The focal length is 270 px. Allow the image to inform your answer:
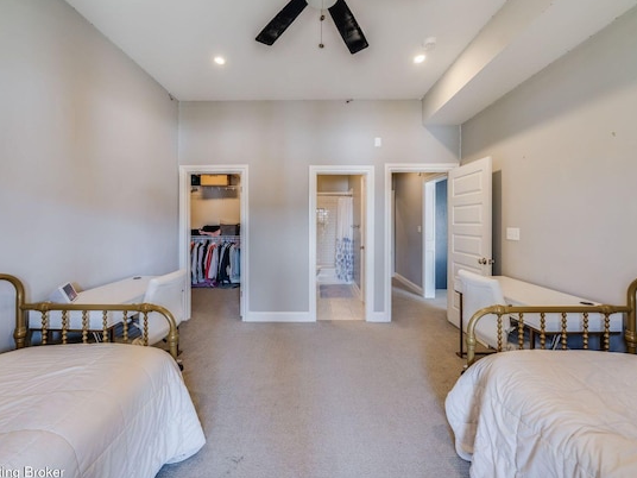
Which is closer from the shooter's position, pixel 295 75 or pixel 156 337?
pixel 156 337

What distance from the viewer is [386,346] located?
2788mm

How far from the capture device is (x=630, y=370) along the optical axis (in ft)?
3.99

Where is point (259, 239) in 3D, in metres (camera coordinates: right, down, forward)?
(-0.75, 0.01, 3.46)

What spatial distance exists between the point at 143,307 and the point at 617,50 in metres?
3.27

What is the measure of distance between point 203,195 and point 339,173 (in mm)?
3631

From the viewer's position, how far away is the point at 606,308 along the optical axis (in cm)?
157

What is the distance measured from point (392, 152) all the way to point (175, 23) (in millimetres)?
2521

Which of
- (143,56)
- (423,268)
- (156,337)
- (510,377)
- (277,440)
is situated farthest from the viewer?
(423,268)

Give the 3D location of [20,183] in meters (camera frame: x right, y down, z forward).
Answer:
(-1.76, -0.33, 1.58)

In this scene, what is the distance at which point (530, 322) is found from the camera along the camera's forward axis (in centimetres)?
176

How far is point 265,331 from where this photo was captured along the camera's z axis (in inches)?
124

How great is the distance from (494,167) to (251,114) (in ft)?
9.34

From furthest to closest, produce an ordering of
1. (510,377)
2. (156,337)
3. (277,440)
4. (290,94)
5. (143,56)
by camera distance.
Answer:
(290,94) > (143,56) > (156,337) > (277,440) > (510,377)

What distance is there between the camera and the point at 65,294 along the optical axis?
5.62ft

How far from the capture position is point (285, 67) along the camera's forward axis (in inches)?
106

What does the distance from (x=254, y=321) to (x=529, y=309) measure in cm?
281

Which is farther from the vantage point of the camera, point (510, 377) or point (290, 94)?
point (290, 94)

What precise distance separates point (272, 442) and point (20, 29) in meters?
2.82

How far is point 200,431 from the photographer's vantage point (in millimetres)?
1409

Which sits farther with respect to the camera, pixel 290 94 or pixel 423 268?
pixel 423 268

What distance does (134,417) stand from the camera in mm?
1063

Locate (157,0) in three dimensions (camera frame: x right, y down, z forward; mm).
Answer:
(-1126, -1658, 1894)
